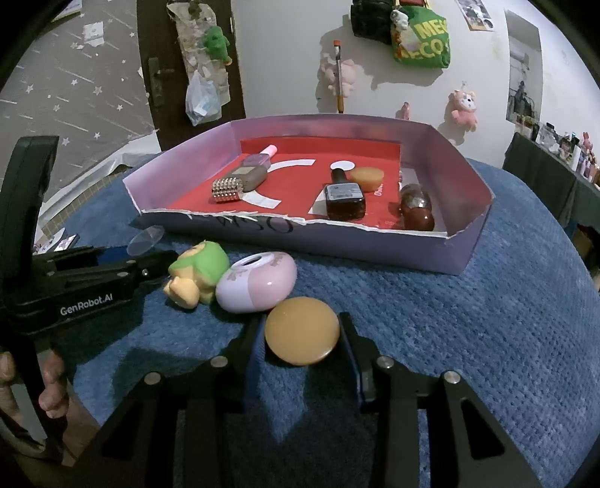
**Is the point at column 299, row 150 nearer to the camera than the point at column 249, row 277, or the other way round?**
point at column 249, row 277

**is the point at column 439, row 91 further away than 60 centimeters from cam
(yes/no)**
Yes

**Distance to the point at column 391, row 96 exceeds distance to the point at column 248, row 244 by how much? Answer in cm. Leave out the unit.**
83.4

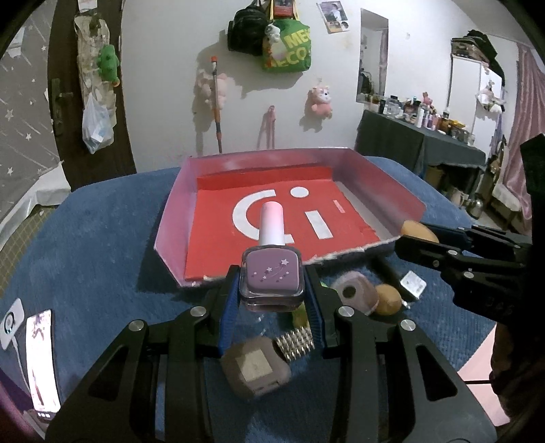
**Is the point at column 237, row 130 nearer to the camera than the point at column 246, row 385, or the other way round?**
point at column 246, row 385

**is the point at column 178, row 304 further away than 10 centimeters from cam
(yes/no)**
Yes

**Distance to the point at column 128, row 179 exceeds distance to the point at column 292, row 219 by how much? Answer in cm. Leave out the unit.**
11.6

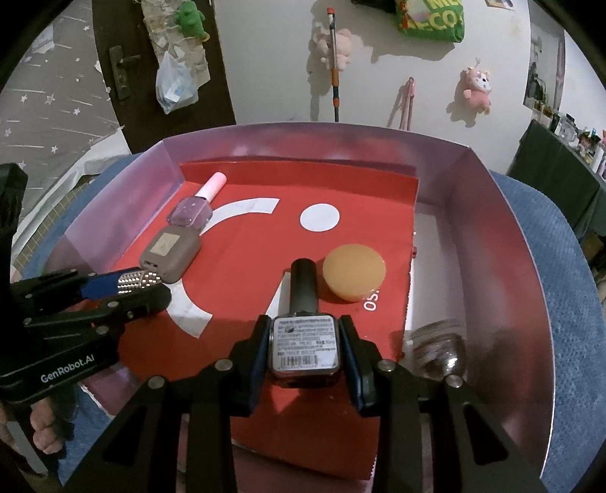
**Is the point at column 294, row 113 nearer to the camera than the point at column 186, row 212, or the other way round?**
point at column 186, row 212

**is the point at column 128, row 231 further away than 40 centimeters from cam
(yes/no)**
No

